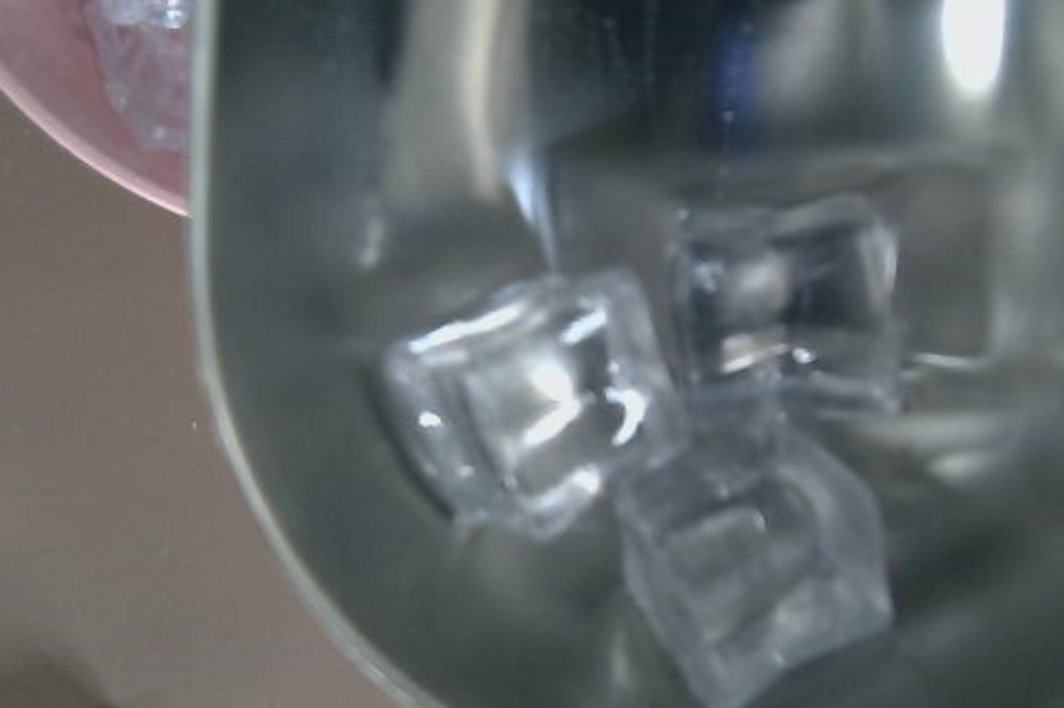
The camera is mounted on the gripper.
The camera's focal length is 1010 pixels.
**What's the actual width across the ice @ (x=533, y=399)? Reply in plain English.**
Side to side, the width of the ice @ (x=533, y=399) is about 39 millimetres.

**Camera distance of the ice @ (x=533, y=399)? Reply in plain English.**
The photo places the ice @ (x=533, y=399) at a depth of 144 millimetres.

